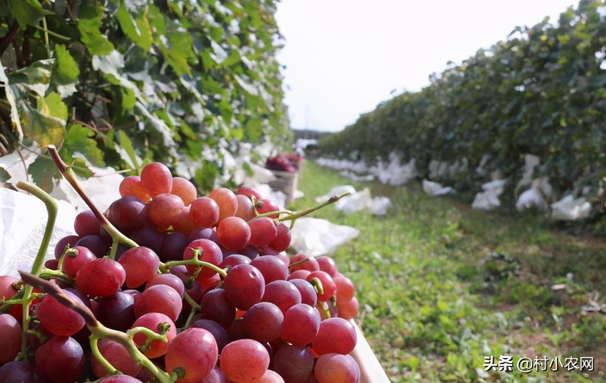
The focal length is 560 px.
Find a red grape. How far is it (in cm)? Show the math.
Position in the image: (115, 359)
Opposite edges: (92, 355), (140, 368)
Span in the image = √((140 − 92)² + (368 − 355)²) = 50 px
Physical span ≈ 2.3 cm
Distance from the camera = focal length × physical span ÷ span in the image = 560 × 2.3 ÷ 50 = 25.8 cm
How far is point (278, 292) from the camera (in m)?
0.30
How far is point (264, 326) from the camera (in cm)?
28.4
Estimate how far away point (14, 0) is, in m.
0.35
